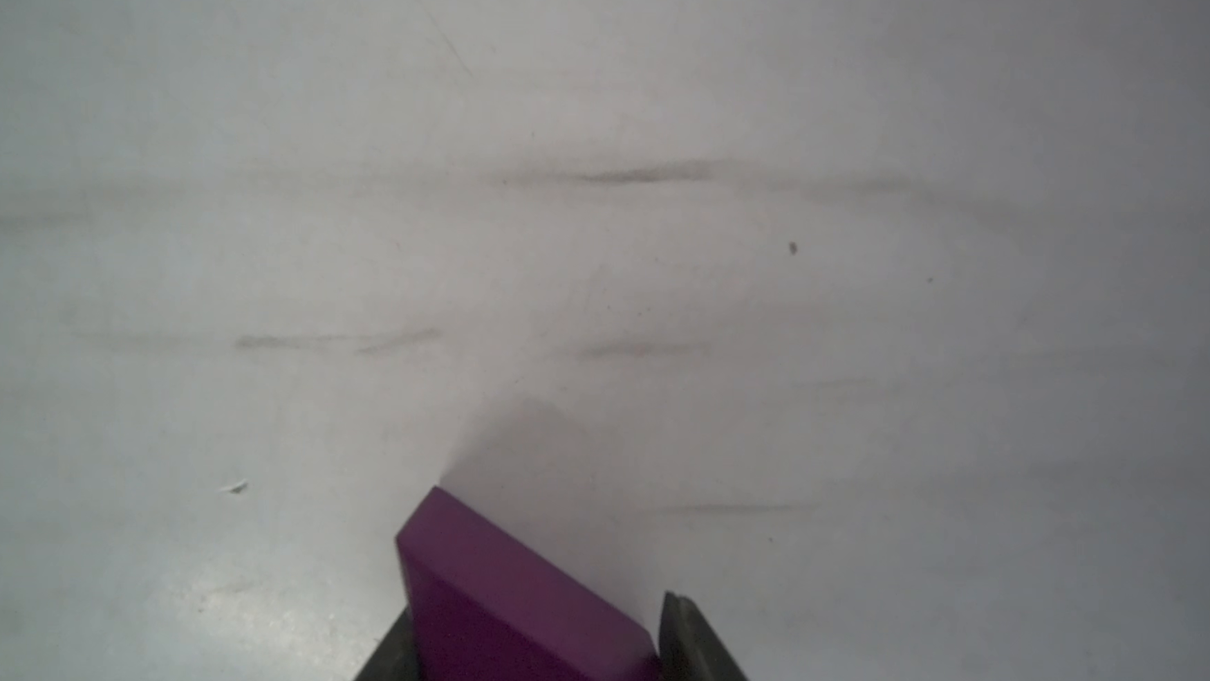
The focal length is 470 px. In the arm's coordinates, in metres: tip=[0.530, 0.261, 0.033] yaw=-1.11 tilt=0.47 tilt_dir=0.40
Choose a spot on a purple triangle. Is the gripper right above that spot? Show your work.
Purple triangle: at (514, 659)
Going straight down, the gripper lands at: (559, 627)
Error right in the picture ≈ -0.009 m
Error up in the picture ≈ 0.005 m (as if seen from straight overhead; perspective puts the point's pixel below the landing spot)
Picture right, in the arm's axes = (cos(yaw), sin(yaw)) = (cos(-1.11), sin(-1.11)) = (0.445, -0.896)
Picture up, in the arm's axes = (-sin(yaw), cos(yaw)) = (0.896, 0.445)
Move = error right × picture right + error up × picture up = -0.009 × (0.445, -0.896) + 0.005 × (0.896, 0.445) = (0.000, 0.010) m
Target = tip + move = (0.530, 0.261) + (0.000, 0.010) = (0.530, 0.271) m
Length of the move = √(0.000² + 0.010²) = 0.010 m
Lined up (within 0.02 m)? 0.010 < 0.02, so yes
